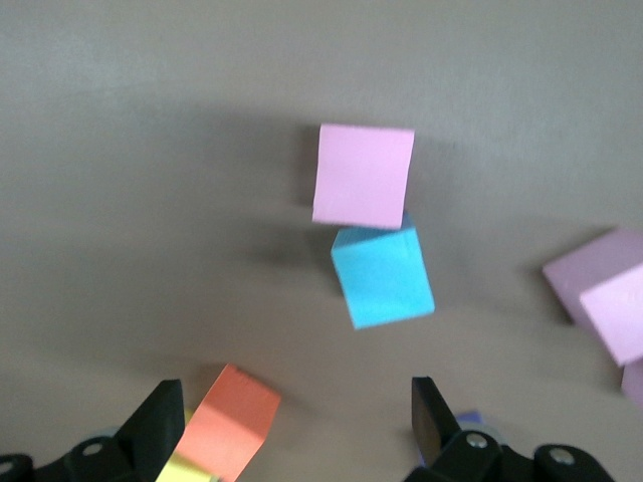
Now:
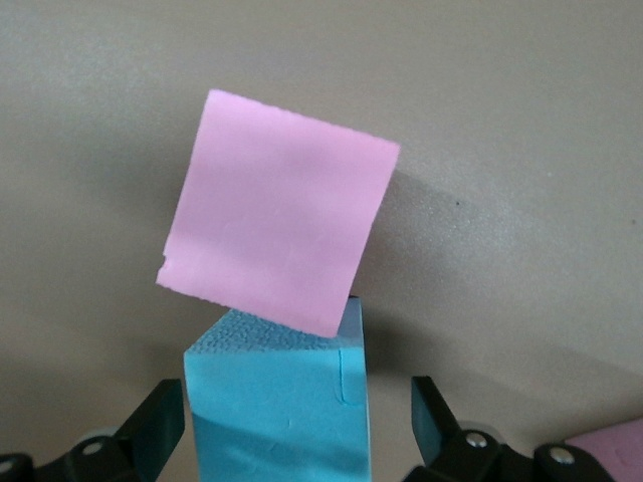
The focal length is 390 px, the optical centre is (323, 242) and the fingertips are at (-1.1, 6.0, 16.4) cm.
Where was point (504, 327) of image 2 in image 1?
[494, 211]
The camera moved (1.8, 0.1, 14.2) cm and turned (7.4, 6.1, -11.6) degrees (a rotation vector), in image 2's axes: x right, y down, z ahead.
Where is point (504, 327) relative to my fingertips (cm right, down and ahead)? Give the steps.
Match in image 1: (494, 211)
Lens distortion: small
Corrected for the turn = (494, 211) rotated by (-7.4, -6.1, 11.6) degrees = (445, 291)
Disparity in x = 445 - 504 = -59 px
Pixels from centre = 445 - 323 = 122 px
Depth = (focal length * move right - pixels from centre * move ahead) / disparity = (390 * 1.8 - 122 * 14.2) / (-59) = (702 - 1732.4) / (-59) = -1030.4 / (-59) = 17.5 cm
Right of the camera = (x - centre x) * depth / focal length = (504 - 323) * 17.5 / 390 = 8.1 cm
Down from the camera = (y - centre y) * depth / focal length = (327 - 242) * 17.5 / 390 = 3.8 cm
From the fingertips = (right, down, depth) - fingertips = (8.1, 3.8, 17.5) - (-1.1, 6.0, 16.4) = (9.2, -2.2, 1.1) cm
Between the fingers? no
